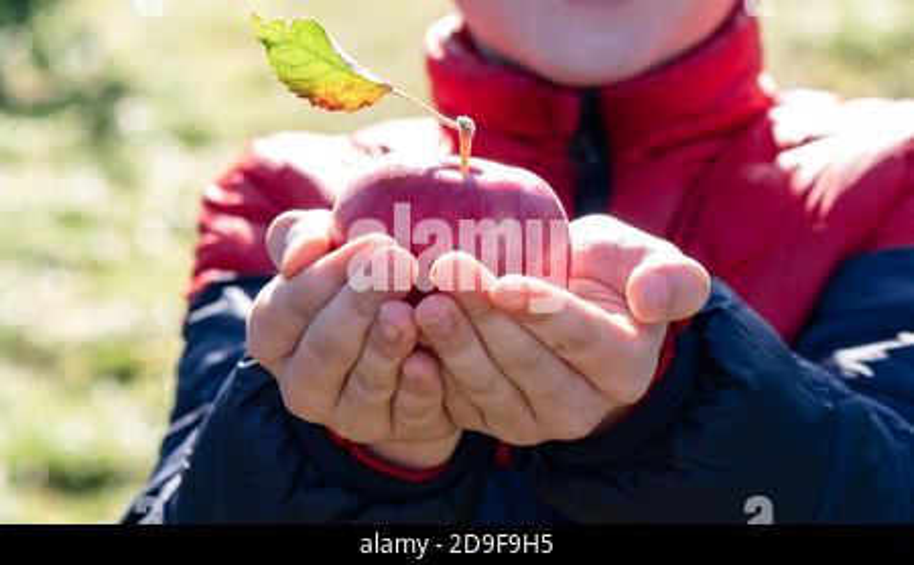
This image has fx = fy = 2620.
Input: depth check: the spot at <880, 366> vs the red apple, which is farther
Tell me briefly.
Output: The spot at <880, 366> sits farther back.
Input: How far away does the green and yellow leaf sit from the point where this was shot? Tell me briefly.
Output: It's about 0.817 metres away.
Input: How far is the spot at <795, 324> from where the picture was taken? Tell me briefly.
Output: The camera is 1.033 metres from the spot at <795, 324>.
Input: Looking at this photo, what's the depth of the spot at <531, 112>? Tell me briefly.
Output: The depth is 1.066 metres.
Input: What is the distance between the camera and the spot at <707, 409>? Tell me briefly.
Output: Looks like 0.884 metres.
